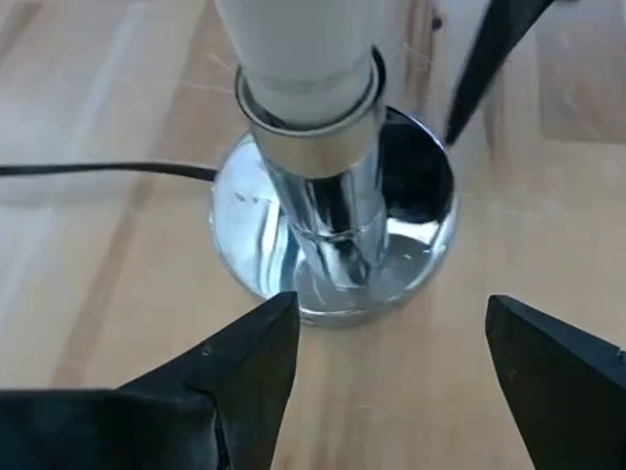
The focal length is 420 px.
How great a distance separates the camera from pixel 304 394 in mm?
161

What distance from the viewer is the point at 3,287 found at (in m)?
0.20

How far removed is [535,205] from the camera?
177 mm

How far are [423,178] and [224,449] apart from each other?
14.2cm

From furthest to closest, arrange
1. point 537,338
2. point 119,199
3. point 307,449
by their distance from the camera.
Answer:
point 119,199 > point 307,449 > point 537,338

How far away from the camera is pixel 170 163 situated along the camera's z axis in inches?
8.24

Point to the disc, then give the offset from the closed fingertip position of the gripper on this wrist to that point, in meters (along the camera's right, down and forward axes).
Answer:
[249, 235], offset (-0.044, -0.020, 0.069)

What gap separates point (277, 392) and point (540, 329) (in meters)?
0.05

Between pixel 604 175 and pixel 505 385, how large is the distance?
0.14 meters

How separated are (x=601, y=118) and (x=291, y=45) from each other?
0.597 ft

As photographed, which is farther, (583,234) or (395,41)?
(395,41)

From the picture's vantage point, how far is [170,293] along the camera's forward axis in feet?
0.61

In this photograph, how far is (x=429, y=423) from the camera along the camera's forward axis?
0.495ft

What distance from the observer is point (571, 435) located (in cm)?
6.5

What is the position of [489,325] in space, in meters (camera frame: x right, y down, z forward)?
(0.041, 0.021, 0.095)

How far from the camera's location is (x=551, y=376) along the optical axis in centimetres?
7.0

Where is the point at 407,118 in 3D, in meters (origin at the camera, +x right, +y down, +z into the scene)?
(0.044, -0.054, 0.194)

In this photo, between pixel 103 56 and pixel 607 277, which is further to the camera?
pixel 103 56
